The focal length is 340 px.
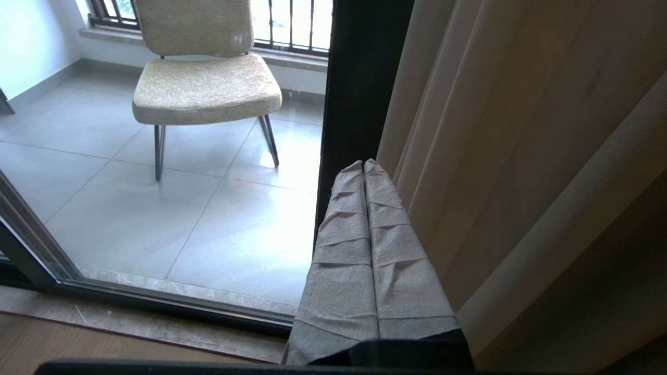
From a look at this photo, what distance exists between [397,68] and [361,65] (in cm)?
5.1

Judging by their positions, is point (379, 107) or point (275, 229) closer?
point (379, 107)

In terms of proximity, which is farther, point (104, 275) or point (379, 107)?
point (104, 275)

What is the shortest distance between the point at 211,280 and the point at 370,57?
105.5cm

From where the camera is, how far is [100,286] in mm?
1158

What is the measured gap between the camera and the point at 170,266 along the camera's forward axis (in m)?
1.278

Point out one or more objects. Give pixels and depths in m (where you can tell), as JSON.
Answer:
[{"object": "balcony door", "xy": [365, 77], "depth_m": 0.500}, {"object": "curtains", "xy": [521, 156]}]

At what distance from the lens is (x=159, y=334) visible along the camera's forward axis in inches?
44.41

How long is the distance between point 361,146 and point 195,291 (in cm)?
93.8

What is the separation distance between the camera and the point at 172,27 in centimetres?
158.1

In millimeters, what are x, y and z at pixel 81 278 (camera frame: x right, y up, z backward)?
(-888, -289, -1162)

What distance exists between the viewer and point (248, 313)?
1.154 meters

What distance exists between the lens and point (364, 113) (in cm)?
53.9

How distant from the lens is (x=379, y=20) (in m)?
0.443

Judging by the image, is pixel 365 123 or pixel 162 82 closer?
pixel 365 123

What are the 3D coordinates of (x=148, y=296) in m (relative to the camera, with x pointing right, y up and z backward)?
(-0.651, -0.349, -1.161)

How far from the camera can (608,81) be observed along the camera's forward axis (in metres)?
0.205

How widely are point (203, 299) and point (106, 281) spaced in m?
0.357
